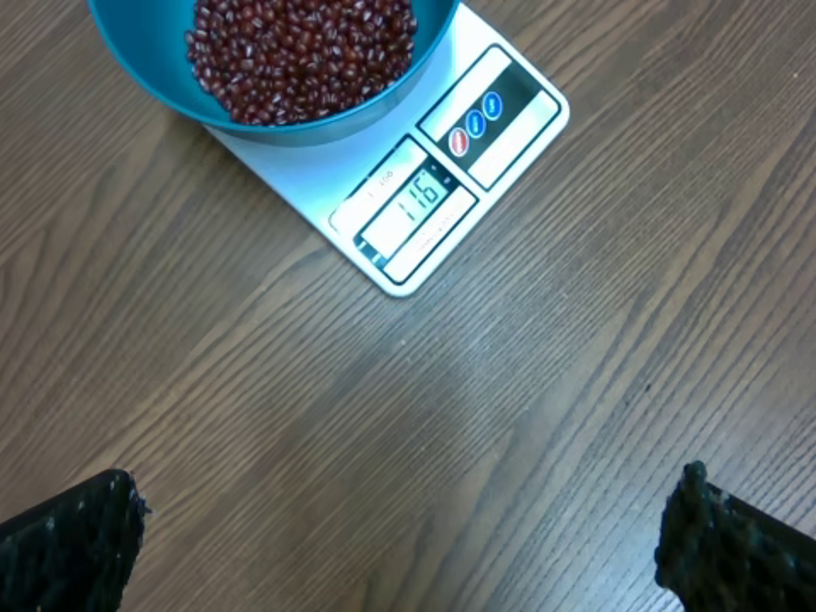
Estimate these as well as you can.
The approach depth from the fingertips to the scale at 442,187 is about 24 cm.
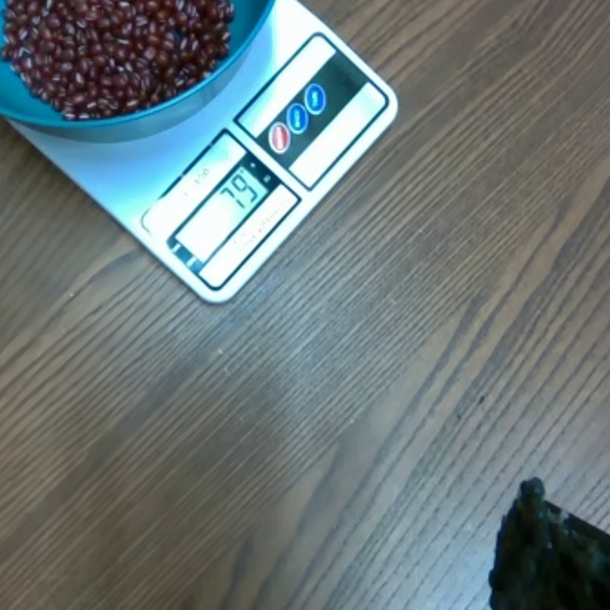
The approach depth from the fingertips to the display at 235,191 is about 24 cm.
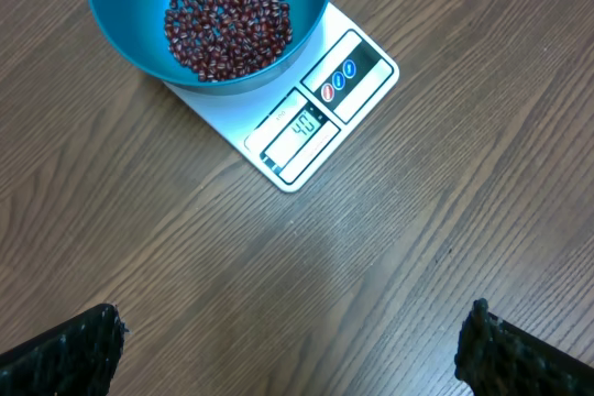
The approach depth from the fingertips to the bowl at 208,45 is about 25 cm.
